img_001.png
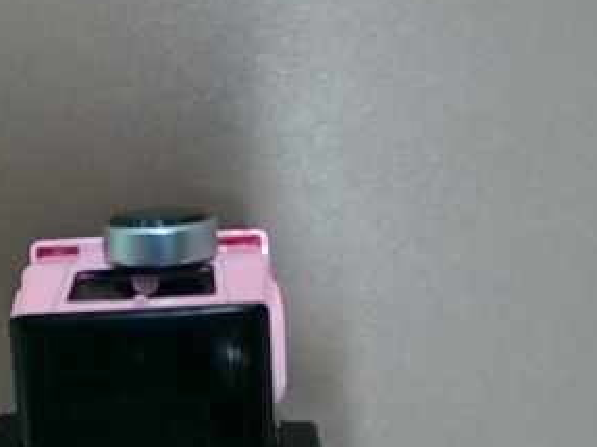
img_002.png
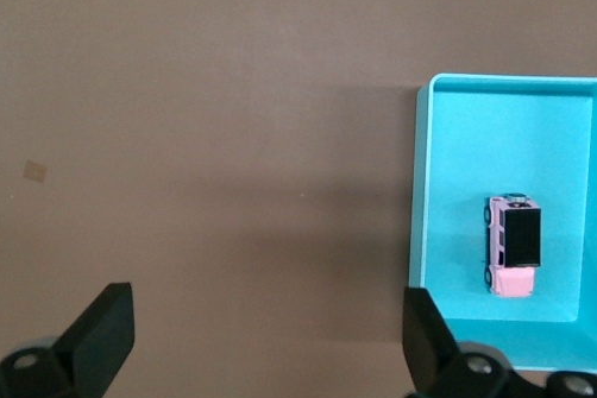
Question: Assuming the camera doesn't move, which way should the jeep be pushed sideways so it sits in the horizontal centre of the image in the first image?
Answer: Right.

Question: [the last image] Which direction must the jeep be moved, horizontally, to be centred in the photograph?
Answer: Left.

